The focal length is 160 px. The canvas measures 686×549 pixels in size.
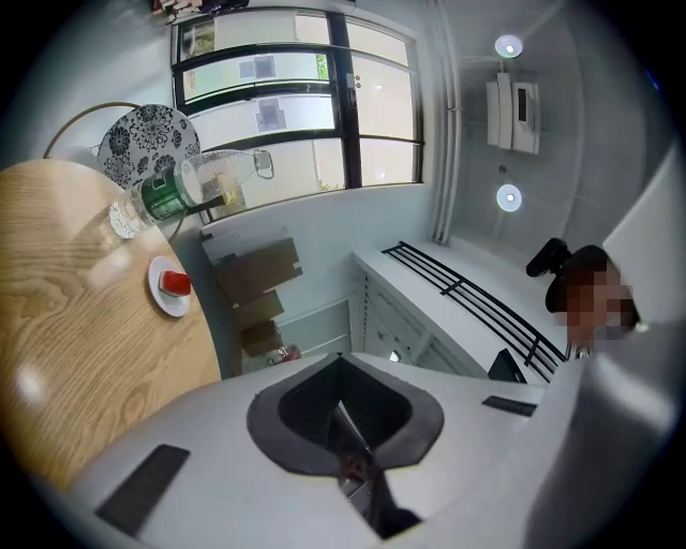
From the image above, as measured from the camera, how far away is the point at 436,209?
3.311 metres

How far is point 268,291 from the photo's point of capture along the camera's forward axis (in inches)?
102.30

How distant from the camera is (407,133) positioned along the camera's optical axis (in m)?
2.537

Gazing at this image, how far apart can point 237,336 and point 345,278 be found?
2191 mm

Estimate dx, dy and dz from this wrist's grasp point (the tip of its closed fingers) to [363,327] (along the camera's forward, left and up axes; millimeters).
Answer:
(4223, -651, -1428)

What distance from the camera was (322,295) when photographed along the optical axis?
3.242 m

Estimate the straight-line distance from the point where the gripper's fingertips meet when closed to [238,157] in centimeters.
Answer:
32.6

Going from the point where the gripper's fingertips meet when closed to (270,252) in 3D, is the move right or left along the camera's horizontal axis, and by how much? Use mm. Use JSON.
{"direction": "left", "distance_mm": 975}

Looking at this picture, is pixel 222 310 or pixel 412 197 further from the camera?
pixel 412 197

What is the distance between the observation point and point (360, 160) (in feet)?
8.099

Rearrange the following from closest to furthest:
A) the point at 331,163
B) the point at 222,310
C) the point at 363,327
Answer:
the point at 222,310 → the point at 331,163 → the point at 363,327

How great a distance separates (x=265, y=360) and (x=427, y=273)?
3.661 metres

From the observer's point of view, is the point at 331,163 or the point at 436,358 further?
the point at 331,163

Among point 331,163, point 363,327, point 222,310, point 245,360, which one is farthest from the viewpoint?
point 363,327

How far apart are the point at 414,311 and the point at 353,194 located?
200.1 cm

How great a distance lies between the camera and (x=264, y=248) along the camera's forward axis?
2.124 metres

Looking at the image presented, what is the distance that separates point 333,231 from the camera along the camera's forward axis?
2647 mm

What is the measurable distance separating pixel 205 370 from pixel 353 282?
319.9 centimetres

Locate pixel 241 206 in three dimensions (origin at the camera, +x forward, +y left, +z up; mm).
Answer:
(2112, 1476, 1021)

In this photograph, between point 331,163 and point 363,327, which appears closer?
point 331,163

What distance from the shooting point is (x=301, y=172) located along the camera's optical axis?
7.382 feet

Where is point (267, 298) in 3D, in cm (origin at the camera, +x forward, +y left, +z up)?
(267.7, 127.0, -42.8)

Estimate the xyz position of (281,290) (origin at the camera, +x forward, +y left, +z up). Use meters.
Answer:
(2.770, 1.042, -0.281)

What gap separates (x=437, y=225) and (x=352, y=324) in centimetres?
329.0

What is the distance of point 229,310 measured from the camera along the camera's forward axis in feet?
6.876

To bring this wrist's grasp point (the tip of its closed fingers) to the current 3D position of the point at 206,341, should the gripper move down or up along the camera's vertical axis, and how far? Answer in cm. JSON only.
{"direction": "down", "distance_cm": 13.2}

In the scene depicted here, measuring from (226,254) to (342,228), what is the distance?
6.050 ft
